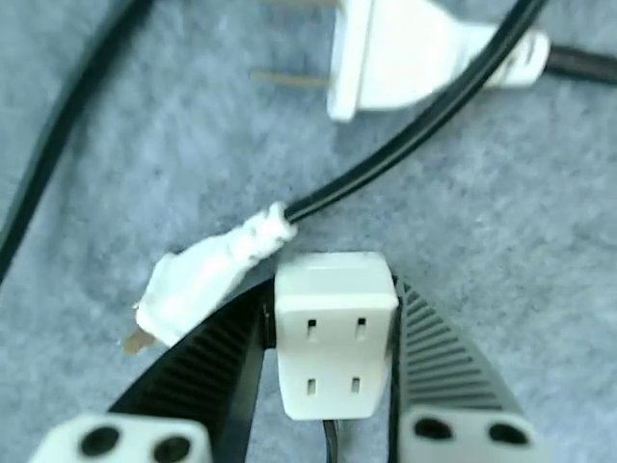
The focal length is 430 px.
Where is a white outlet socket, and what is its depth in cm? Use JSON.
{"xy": [336, 332], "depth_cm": 11.2}
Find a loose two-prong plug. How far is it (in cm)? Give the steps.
Pixel: (202, 284)
Edges: (180, 253), (223, 298)
Apparent span = √((223 − 180)² + (298 − 253)²) = 62 px
Actual span ≈ 1.7 cm
Distance = focal length × actual span ÷ apparent span = 430 × 1.7 ÷ 62 = 11.8 cm
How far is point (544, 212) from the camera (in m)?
0.115
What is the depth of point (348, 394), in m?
0.125
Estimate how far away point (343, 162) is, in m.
0.107
